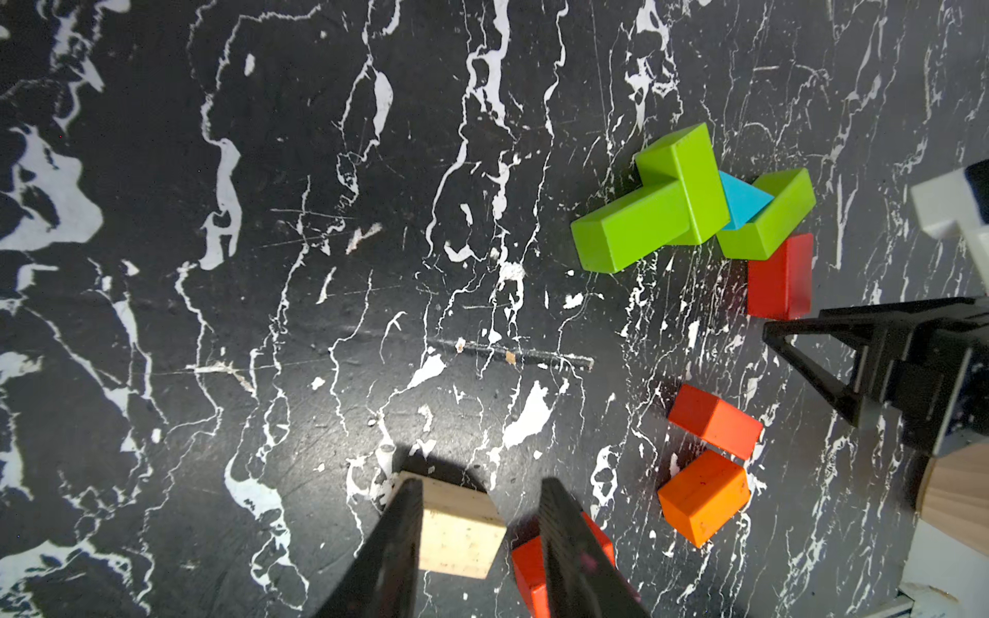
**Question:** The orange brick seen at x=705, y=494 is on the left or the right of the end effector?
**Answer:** right

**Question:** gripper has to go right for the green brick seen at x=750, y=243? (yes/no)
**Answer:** Yes.

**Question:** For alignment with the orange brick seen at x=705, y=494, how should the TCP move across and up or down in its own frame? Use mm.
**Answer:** 161 right and 142 down

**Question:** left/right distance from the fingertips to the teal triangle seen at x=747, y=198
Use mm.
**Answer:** 167 right

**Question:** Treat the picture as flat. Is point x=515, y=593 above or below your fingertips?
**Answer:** Below.

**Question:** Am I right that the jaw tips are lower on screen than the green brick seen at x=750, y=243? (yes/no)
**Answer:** Yes.

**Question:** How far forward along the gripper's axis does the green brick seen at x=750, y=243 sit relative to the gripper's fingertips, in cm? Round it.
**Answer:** 17

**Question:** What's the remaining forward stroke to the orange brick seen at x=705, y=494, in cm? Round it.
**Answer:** 10

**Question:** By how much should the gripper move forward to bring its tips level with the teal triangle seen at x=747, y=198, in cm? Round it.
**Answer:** 16

